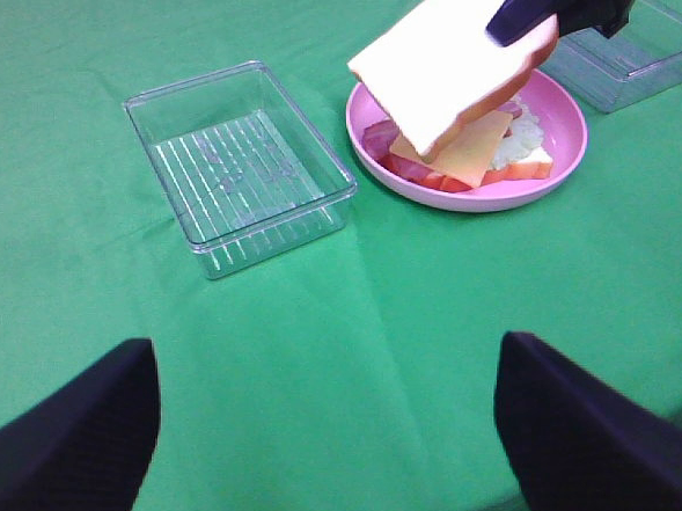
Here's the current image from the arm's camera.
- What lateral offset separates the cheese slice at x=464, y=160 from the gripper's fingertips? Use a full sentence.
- The arm's lateral step to align the jaws with the cheese slice at x=464, y=160 is 4.8 inches to the right.
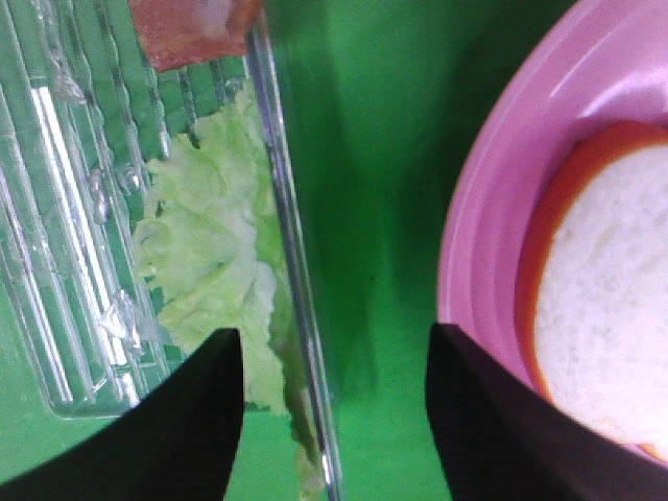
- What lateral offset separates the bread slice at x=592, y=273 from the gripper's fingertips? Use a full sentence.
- The arm's lateral step to align the jaws with the bread slice at x=592, y=273 is 2.8 inches to the right.
